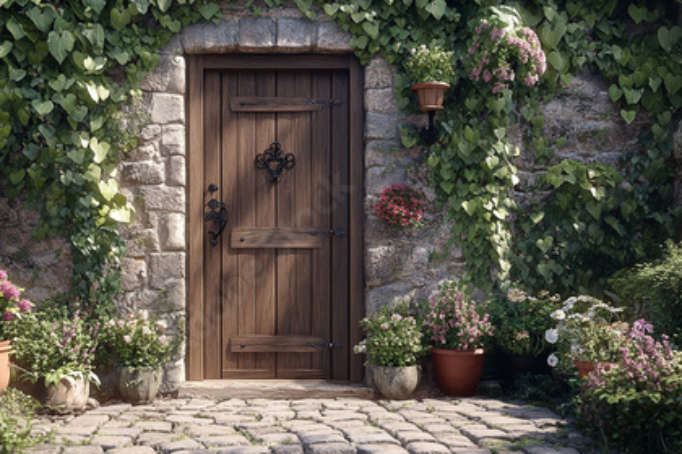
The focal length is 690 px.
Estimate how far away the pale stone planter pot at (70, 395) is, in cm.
407.8
